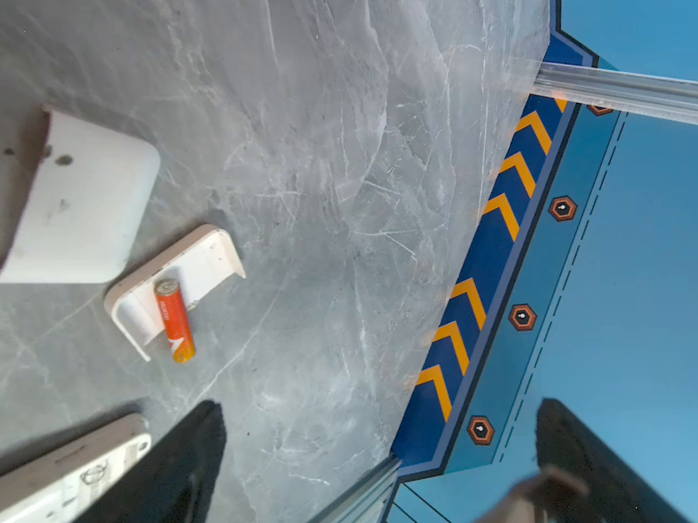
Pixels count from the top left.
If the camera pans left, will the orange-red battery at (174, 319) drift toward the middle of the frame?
Yes.

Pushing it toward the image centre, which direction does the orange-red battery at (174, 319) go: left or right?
Right.

